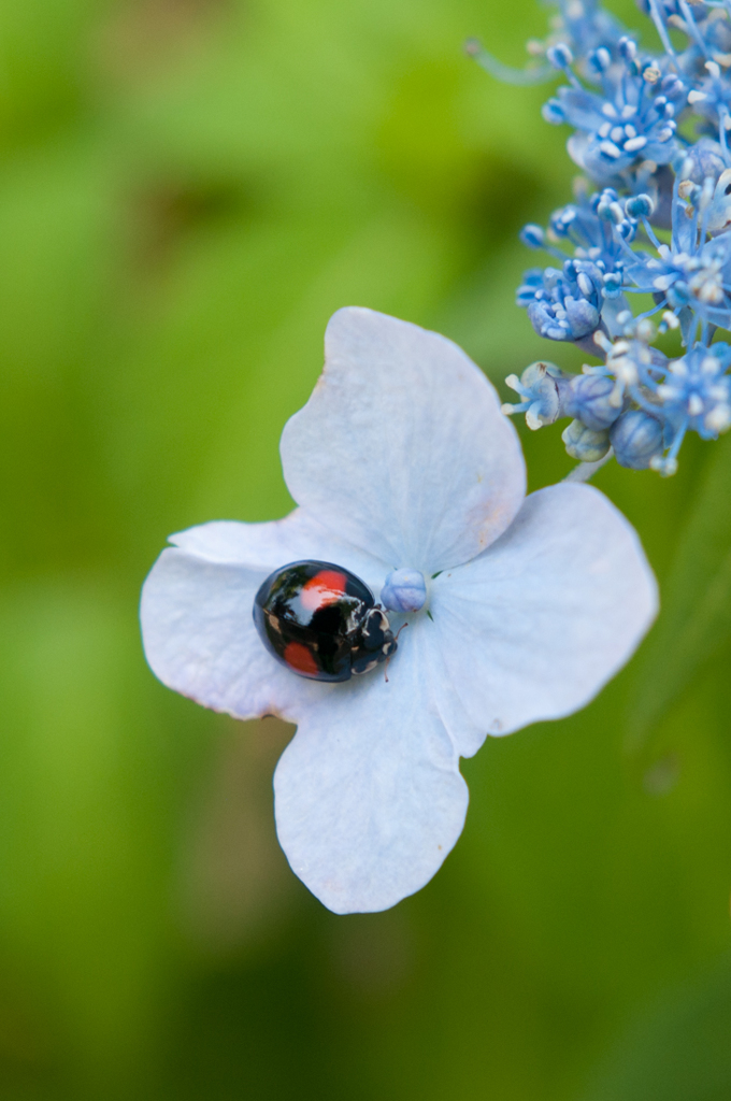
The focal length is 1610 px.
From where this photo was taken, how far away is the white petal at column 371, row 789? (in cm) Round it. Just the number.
7
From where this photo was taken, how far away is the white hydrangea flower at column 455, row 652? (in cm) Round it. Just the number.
7
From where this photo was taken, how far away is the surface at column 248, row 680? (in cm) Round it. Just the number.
7
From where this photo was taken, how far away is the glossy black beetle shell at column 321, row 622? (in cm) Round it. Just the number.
7
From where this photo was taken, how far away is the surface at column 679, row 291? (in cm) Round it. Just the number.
7
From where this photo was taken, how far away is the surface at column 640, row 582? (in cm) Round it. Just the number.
6
